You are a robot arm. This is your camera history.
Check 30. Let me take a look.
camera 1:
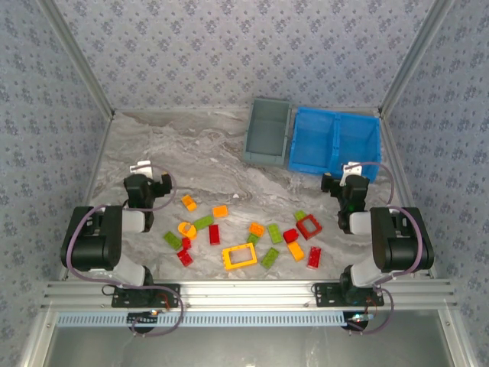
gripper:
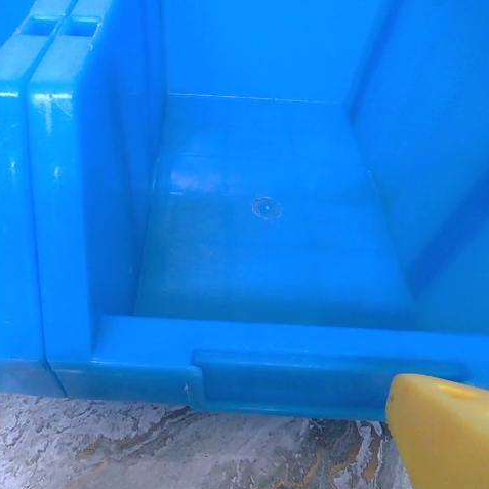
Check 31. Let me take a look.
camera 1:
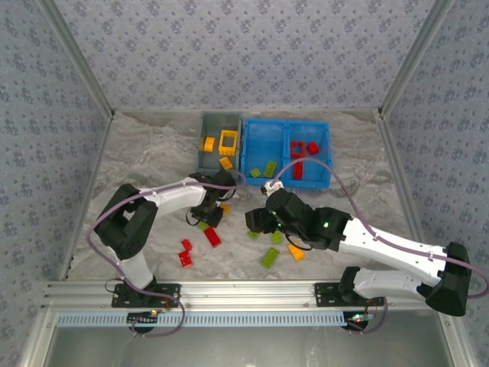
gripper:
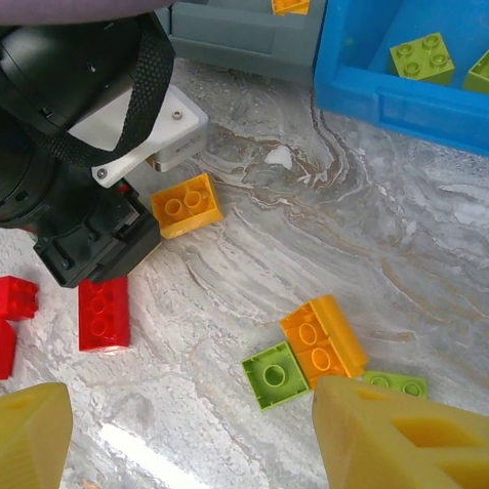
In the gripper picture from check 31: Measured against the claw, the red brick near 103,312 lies left.
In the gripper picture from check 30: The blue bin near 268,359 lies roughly 2.6cm from the fingertips.
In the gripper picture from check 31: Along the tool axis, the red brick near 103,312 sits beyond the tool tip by 17.5cm.
